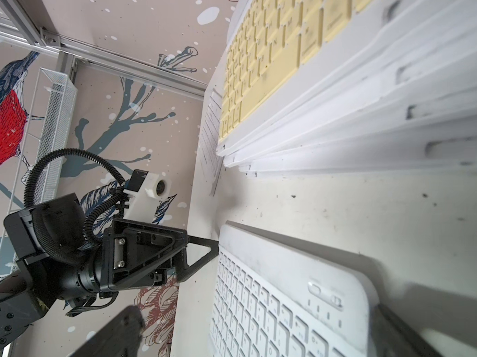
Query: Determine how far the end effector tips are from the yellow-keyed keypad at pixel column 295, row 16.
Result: 5 in.
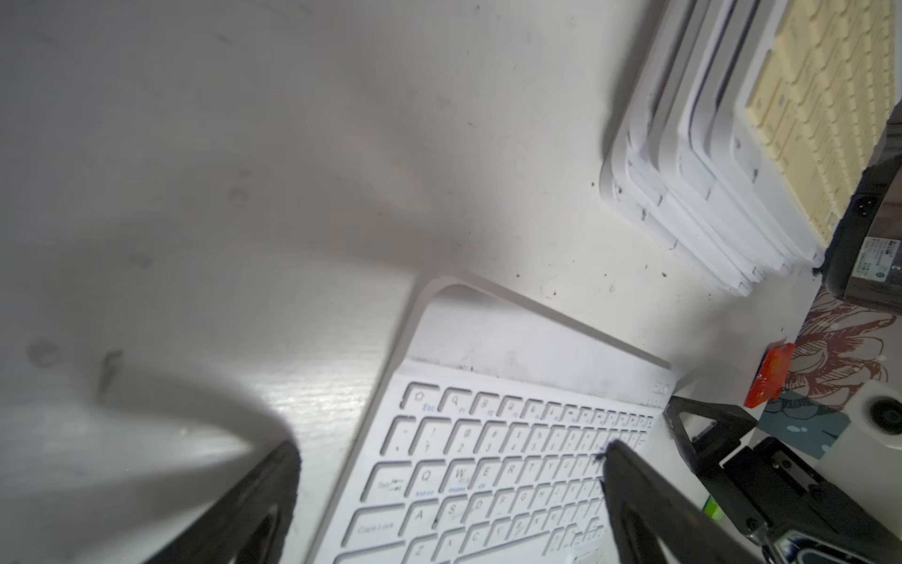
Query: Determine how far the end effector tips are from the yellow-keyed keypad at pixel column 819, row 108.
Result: 8 in.
